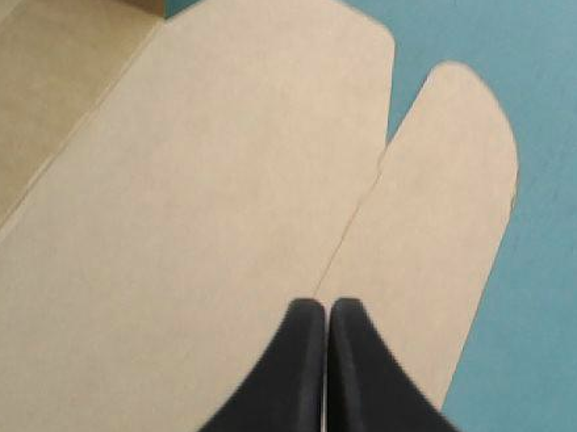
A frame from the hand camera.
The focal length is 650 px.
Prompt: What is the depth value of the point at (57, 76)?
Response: 436 mm.

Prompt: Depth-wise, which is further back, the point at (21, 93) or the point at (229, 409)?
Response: The point at (21, 93).

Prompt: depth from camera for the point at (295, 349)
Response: 99 mm.

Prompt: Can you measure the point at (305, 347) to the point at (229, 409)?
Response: 18 mm.

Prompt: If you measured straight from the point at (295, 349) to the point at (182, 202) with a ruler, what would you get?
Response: 328 mm.

